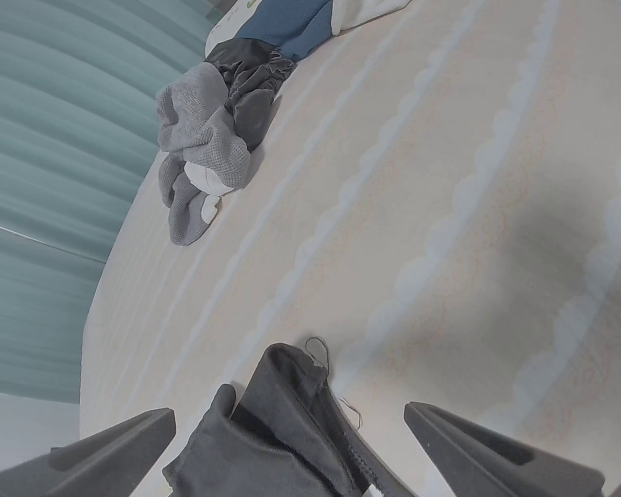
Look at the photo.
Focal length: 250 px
Operator: Along the viewing direction, how far away is pixel (471, 149)?
Robot: I'd say 13.6 centimetres.
Operator: Along the viewing direction, how far away is pixel (315, 377)?
Robot: I'd say 13.2 centimetres.
Operator: Along the viewing direction, how far away is pixel (252, 463)?
Robot: I'd say 12.5 centimetres.
Operator: Along the viewing direction, how far away is pixel (183, 65)?
Robot: I'd say 110.3 centimetres.
Operator: Along the viewing direction, how far away is pixel (231, 369)?
Robot: I'd say 18.6 centimetres.
Operator: Along the viewing direction, how far away is pixel (488, 153)?
Robot: I'd say 12.8 centimetres.
Operator: the depth at pixel (378, 109)?
Robot: Maybe 19.7 centimetres.
